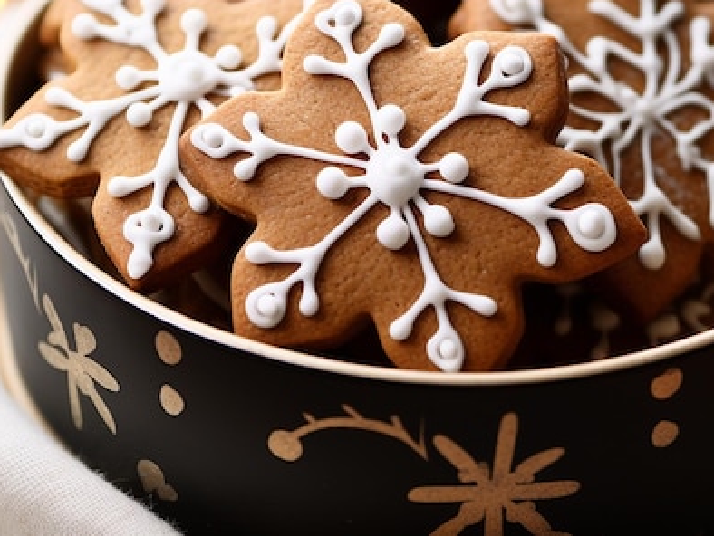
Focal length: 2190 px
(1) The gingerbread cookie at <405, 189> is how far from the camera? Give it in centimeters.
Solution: 38.3 cm.
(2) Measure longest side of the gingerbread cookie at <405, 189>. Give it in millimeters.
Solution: 82 mm.
